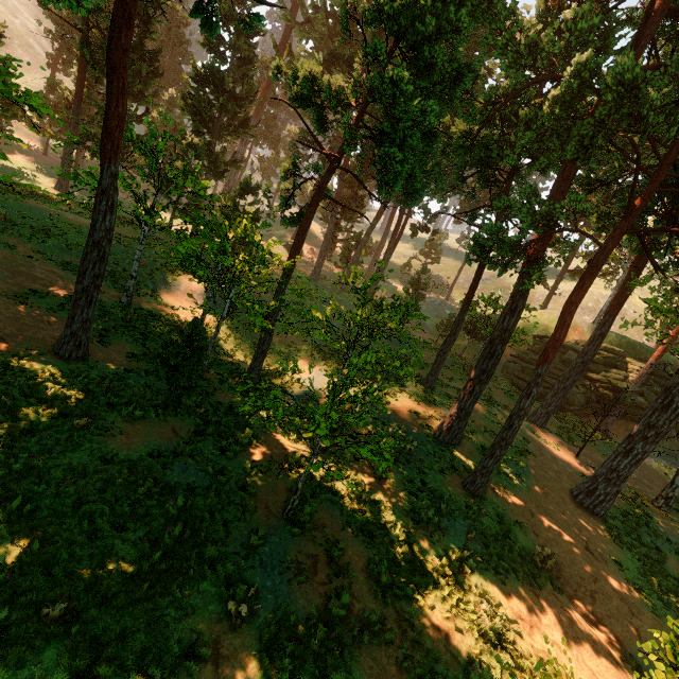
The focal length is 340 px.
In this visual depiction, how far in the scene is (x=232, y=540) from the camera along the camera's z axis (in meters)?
8.71

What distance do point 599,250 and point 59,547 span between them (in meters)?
17.5

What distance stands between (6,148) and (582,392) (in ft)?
211

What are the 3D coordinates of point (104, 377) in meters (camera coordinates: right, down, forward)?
(-8.82, 1.41, 12.74)

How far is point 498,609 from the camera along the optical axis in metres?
9.56

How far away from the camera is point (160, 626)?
256 inches

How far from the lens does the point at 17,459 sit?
328 inches

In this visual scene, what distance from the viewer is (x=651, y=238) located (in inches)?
750

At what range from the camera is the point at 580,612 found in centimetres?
1094

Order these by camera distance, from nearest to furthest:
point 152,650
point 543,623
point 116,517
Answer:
point 152,650 < point 116,517 < point 543,623

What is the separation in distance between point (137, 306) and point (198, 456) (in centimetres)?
1316

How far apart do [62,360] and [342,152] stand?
46.6 feet

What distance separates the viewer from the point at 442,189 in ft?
68.4

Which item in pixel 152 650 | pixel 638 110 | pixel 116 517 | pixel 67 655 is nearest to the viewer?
pixel 67 655

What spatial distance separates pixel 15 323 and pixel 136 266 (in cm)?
679

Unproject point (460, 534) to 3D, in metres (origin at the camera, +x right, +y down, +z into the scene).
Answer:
(4.21, 6.75, 11.77)

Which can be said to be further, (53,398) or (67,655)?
(53,398)

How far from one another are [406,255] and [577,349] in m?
42.0

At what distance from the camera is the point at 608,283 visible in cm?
6069

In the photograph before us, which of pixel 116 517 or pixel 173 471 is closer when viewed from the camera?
pixel 116 517

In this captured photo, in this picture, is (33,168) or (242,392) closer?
(242,392)

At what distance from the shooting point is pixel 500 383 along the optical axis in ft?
107

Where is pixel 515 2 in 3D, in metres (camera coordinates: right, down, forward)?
(6.72, -12.89, 12.99)
